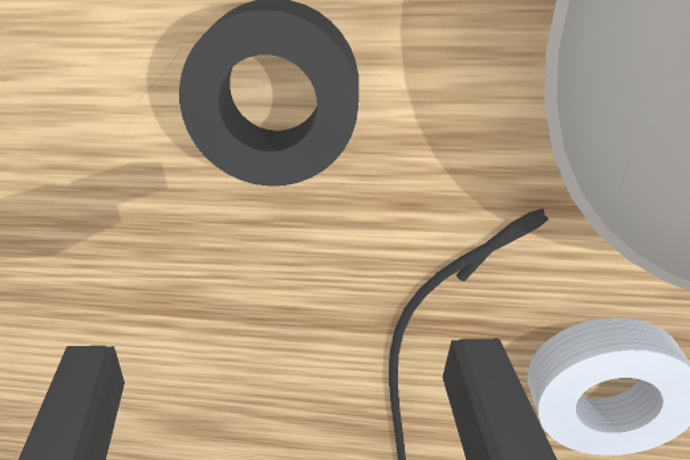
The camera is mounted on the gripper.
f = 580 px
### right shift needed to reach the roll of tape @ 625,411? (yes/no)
yes

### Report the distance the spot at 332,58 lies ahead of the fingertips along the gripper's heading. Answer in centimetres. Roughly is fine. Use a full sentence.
Moving straight along its axis, the tool tip reaches the level of the spot at 332,58 after 10 centimetres.

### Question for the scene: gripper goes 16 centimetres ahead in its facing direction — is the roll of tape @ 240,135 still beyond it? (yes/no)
no

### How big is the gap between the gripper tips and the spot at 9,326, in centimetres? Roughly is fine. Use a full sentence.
The gap between the jaw tips and the spot at 9,326 is about 22 centimetres.

